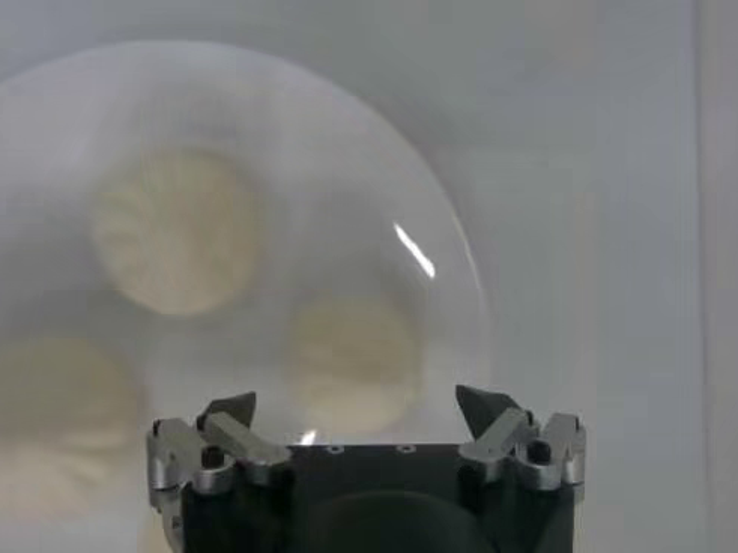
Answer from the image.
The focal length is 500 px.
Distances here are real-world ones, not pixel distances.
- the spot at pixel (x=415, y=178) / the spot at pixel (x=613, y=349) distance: 21.0 centimetres
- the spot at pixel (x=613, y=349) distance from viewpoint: 38.2 centimetres
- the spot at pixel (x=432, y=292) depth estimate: 30.7 centimetres
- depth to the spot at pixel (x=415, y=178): 29.6 centimetres
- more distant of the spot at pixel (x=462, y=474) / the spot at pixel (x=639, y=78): The spot at pixel (x=639, y=78)
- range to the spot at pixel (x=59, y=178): 22.7 centimetres
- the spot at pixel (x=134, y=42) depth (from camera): 25.2 centimetres
